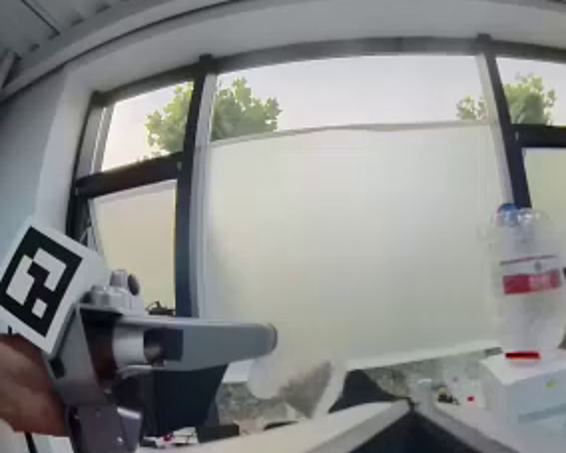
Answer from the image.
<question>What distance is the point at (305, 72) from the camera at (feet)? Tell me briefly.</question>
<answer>It's 5.6 ft away.</answer>
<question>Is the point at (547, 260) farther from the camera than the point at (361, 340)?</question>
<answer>No</answer>
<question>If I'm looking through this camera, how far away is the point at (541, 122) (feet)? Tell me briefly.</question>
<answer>Roughly 4.1 ft.</answer>
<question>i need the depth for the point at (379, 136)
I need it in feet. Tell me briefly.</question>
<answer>Approximately 4.8 ft.</answer>
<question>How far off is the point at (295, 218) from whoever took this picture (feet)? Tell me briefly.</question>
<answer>Somewhere near 5.0 ft.</answer>
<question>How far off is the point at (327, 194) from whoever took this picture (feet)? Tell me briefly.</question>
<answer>4.9 ft or so.</answer>
